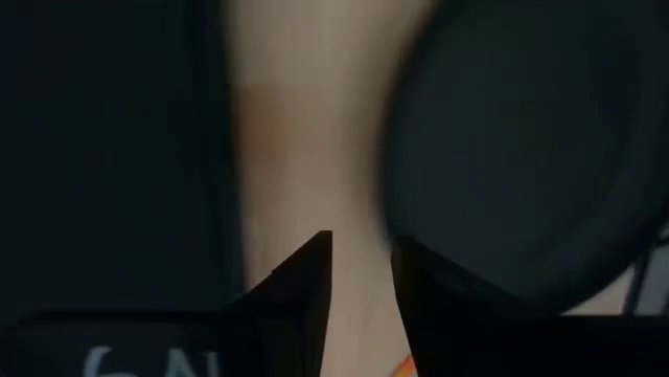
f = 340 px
Where in the image can you see any tray? Not visible? Then just say "N/A".
(105, 136)
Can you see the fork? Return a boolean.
false
which one is more distant the plate at (522, 136) or the surface at (267, 140)
Not visible? Then just say "N/A".
It would be the plate at (522, 136).
